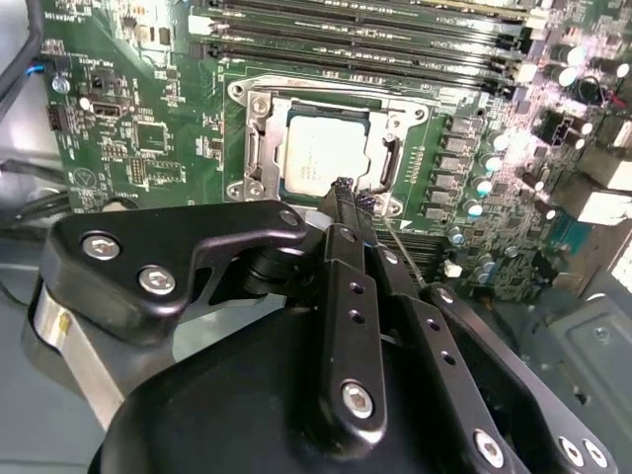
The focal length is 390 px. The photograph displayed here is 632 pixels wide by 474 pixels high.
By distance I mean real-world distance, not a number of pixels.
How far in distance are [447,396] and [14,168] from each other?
269 mm

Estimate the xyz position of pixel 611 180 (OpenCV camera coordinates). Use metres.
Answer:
(0.149, -0.028, 0.194)

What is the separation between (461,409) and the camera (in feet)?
0.226

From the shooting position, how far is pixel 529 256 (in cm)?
25.2

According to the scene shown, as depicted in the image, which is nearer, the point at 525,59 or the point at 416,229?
the point at 525,59

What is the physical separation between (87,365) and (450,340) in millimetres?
75

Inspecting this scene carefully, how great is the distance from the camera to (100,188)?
22.3cm

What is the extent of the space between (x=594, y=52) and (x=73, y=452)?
29.6cm

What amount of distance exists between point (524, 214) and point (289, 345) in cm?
20.9

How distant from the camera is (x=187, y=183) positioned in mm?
222

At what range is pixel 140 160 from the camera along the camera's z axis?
0.705ft

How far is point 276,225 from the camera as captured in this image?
0.348 feet

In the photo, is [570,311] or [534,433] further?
[570,311]

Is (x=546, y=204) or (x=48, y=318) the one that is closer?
(x=48, y=318)

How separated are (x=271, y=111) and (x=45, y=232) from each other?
17.8 centimetres

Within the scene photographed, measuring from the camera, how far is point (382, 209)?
0.228 metres

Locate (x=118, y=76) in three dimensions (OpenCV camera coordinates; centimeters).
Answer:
(-9.7, -7.8, 19.2)

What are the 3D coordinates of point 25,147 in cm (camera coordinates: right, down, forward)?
(-16.8, -5.1, 22.5)

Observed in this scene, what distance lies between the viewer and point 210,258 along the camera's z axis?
9.0 centimetres

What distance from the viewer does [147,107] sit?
0.200 metres

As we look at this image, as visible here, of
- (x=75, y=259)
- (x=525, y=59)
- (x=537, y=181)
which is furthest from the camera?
(x=537, y=181)

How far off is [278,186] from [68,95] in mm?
116

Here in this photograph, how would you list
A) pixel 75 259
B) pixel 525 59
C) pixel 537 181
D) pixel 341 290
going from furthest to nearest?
1. pixel 537 181
2. pixel 525 59
3. pixel 341 290
4. pixel 75 259
